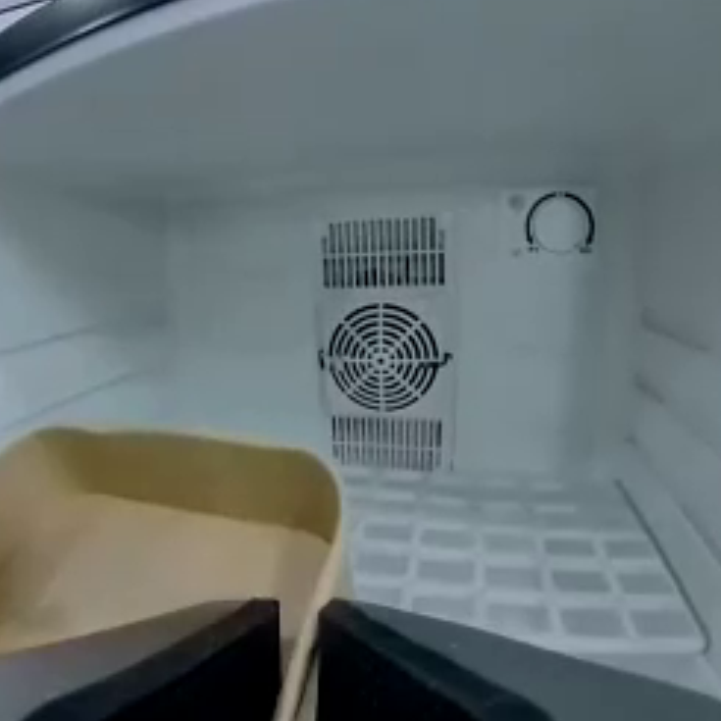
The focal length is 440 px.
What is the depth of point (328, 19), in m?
0.107
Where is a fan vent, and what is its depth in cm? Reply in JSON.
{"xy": [363, 251], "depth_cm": 31.0}
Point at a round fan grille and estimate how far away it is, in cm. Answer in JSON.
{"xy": [384, 351], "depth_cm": 31.5}
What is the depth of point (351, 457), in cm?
36.0
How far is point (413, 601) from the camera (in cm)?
20.0
